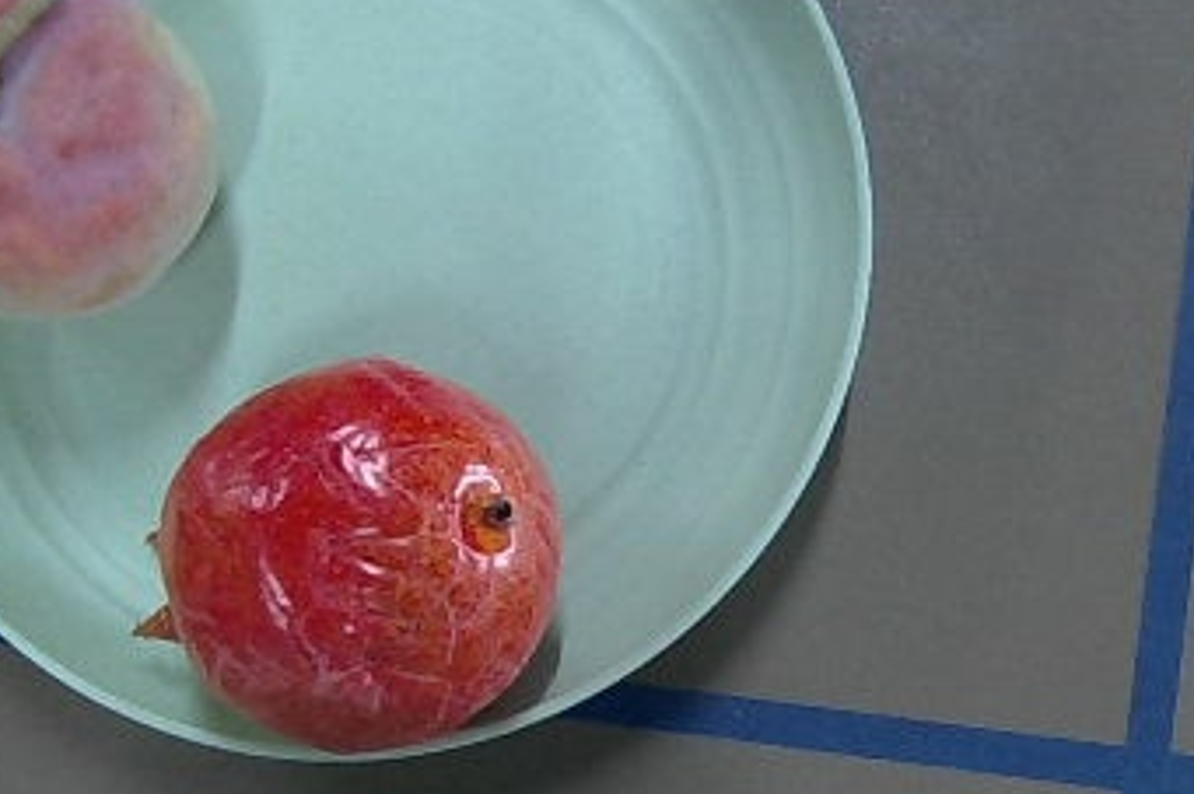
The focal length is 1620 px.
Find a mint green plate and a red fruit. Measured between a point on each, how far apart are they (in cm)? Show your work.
Mint green plate: at (523, 71), depth: about 38.2 cm
Red fruit: at (362, 526), depth: about 30.5 cm
Gap across the image: about 11.5 cm
Depth gap = 38.2 - 30.5 = 7.7 cm
Straight-line distance = sqrt(gap across the image^2 + depth gap^2) = sqrt(11.5^2 + 7.7^2) = 13.8 cm
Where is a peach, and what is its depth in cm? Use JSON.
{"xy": [1, 120], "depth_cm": 31.6}
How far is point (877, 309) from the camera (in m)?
0.380
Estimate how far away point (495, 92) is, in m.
0.382
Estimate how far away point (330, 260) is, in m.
0.382
